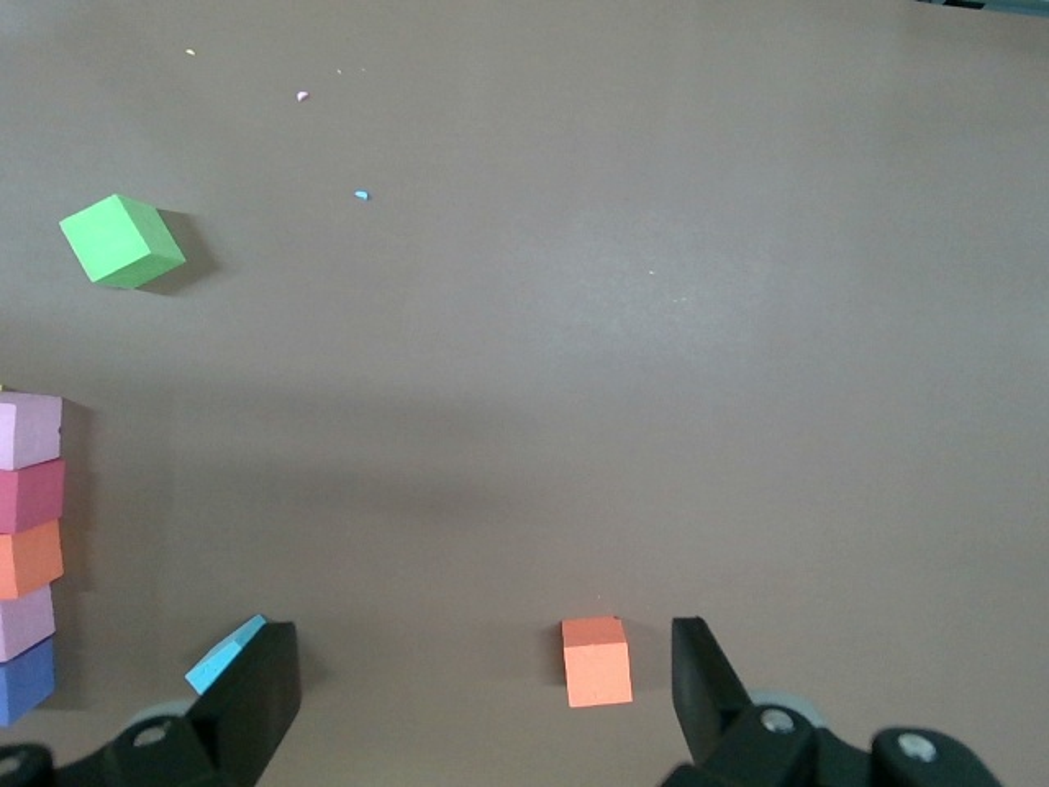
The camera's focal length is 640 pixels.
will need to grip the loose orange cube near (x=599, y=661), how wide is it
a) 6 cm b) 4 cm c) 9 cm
a

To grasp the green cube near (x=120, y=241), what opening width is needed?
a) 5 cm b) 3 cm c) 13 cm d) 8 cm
d

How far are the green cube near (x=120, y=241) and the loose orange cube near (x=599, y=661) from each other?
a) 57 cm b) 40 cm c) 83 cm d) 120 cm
a

